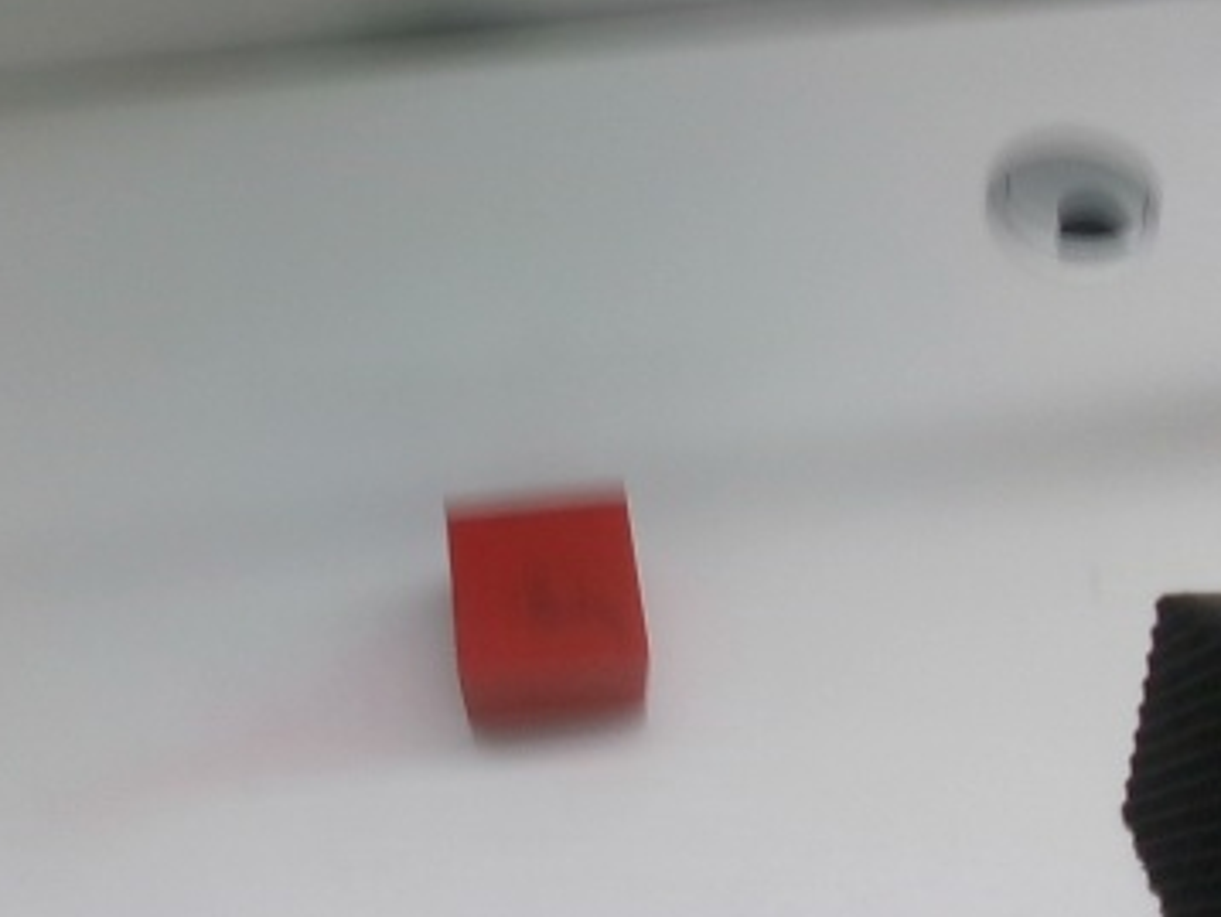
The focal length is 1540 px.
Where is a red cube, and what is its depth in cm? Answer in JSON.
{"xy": [543, 570], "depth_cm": 40.6}
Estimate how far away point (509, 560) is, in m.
0.41
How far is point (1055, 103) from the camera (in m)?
0.54
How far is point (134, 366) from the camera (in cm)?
51.2
